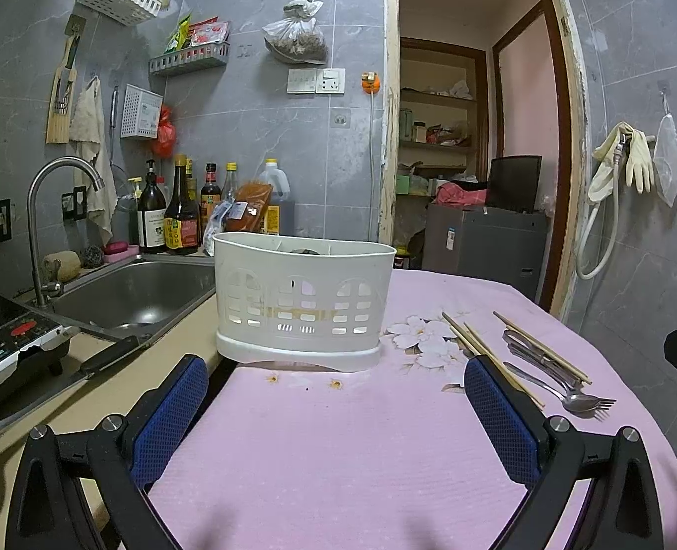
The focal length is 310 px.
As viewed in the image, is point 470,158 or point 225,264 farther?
point 470,158

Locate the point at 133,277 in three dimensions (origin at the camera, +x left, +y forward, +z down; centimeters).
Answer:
(51.9, 64.7, 0.8)

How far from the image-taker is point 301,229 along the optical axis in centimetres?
90.8

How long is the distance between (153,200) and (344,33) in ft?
2.48

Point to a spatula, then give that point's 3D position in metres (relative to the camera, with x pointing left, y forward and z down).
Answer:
(83, 368), at (0.250, 0.211, 0.093)

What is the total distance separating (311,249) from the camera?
0.35m

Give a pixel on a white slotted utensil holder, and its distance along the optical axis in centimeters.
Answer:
[302, 306], 29.0 centimeters

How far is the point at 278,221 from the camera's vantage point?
801mm

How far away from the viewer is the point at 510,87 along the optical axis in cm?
144.4

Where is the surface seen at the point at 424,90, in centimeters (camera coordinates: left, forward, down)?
(-64.4, 188.6, -135.7)

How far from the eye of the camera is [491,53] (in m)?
1.59

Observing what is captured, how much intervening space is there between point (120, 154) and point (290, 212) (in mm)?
549

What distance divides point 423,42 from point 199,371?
2445 millimetres

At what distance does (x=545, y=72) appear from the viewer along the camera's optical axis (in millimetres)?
1023

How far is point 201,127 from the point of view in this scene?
834mm

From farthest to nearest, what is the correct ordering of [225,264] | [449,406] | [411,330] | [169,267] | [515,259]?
[515,259] → [169,267] → [411,330] → [225,264] → [449,406]

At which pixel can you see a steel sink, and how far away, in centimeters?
[133, 293], 64.2 centimeters

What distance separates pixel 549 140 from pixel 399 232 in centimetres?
126.0

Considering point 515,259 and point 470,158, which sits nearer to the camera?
point 515,259

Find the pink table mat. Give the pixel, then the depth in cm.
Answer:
(356, 457), 19.9 cm

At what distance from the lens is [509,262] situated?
125.8 centimetres
